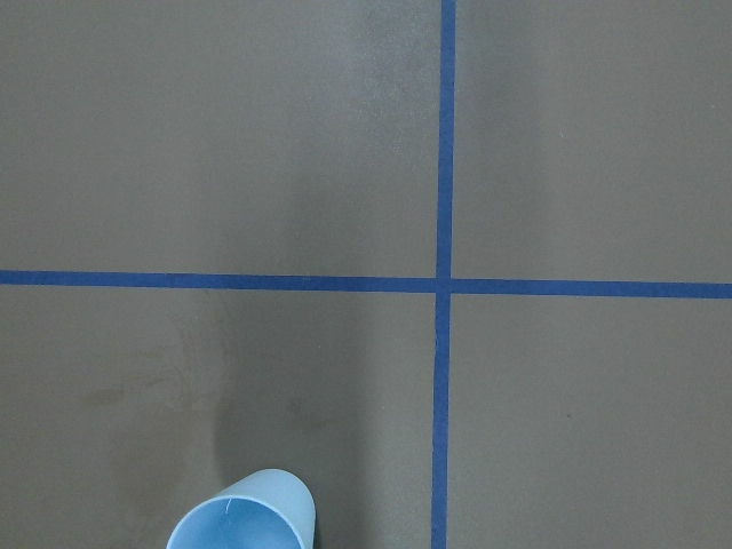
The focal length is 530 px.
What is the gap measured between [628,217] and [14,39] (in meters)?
0.451

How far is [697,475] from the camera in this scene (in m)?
0.337

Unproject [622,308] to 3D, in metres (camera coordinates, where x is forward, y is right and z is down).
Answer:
(0.345, 0.168, 0.023)

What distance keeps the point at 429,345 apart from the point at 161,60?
0.901 ft

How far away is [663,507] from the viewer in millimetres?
338

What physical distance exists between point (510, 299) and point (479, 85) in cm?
14.6

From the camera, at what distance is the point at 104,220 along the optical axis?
371mm

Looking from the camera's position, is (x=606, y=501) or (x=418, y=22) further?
(x=418, y=22)

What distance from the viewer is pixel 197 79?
14.62 inches

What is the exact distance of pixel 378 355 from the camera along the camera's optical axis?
1.161 ft

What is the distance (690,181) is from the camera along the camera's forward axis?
34.6cm

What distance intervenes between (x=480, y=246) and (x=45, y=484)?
0.341 m

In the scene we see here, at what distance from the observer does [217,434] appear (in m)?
0.358

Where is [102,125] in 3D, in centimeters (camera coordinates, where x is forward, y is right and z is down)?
(37.4, -18.7, -10.5)

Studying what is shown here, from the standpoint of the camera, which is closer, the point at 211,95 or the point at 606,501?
the point at 606,501

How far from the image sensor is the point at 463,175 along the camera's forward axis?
35.6 centimetres

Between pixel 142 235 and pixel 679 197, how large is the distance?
1.194 ft

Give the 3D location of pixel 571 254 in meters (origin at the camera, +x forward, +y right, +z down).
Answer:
(0.349, 0.135, -0.012)

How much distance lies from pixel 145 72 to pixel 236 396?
23.7 cm

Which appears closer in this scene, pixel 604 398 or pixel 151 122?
pixel 604 398

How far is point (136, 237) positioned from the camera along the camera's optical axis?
36.9 centimetres
